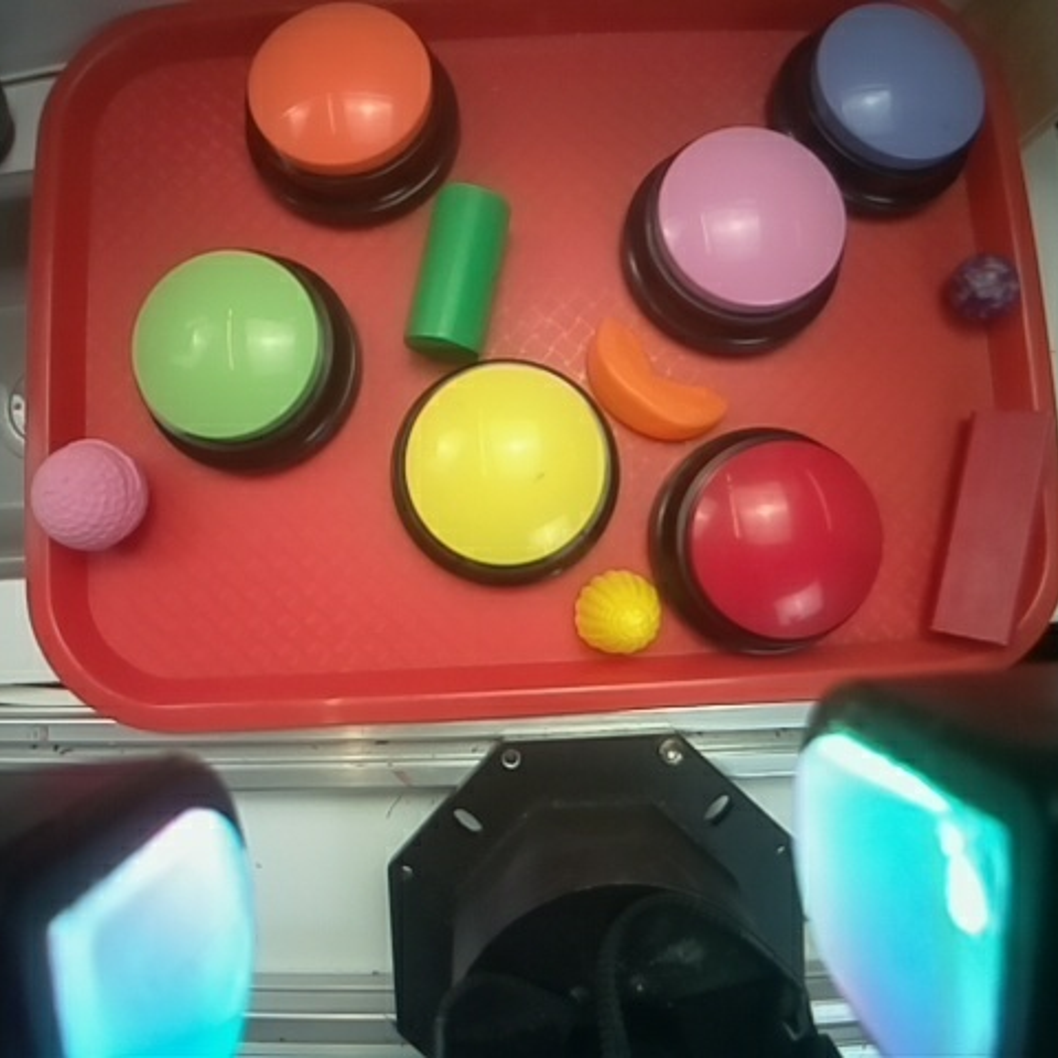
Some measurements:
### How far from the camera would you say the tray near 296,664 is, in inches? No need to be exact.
11in

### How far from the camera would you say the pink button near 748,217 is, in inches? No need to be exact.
10in

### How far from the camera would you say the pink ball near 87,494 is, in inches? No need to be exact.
10in

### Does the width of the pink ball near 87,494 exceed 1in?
Yes

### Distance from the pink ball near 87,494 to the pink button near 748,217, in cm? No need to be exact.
26cm

